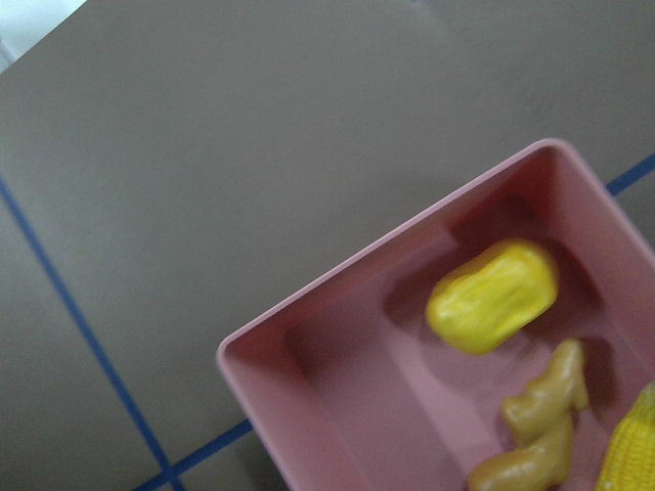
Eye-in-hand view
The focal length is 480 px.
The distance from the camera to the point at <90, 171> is 16.7 inches.
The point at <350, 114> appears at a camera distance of 15.1 inches.
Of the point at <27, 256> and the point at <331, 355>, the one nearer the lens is the point at <331, 355>.
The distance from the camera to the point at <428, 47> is 14.8 inches.
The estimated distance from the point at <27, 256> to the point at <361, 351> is 12.4 inches.
